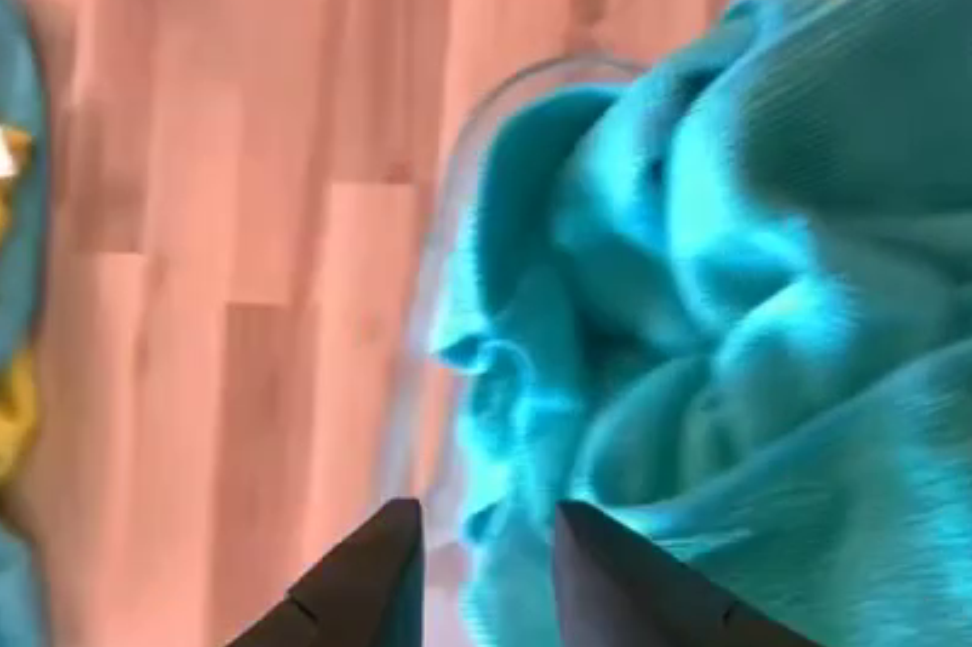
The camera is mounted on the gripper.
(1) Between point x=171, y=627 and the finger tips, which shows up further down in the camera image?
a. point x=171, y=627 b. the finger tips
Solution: a.
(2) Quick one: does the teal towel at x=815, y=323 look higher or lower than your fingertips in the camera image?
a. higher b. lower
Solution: a.
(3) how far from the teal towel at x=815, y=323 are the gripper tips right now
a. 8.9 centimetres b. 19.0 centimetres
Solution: a.
